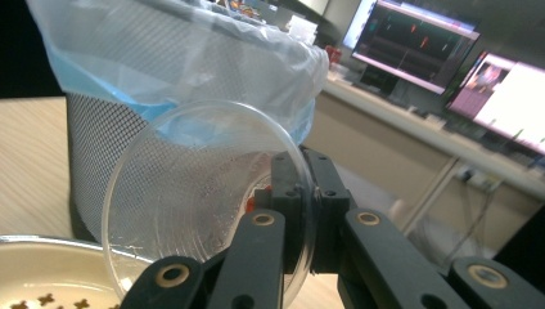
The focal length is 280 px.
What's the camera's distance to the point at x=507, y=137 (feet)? 4.8
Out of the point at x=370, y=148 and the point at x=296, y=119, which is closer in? point at x=296, y=119
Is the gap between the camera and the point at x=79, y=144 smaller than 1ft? Yes
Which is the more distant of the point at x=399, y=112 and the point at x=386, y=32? point at x=386, y=32
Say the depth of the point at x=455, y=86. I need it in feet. 5.0
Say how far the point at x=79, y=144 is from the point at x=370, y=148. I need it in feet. 4.6
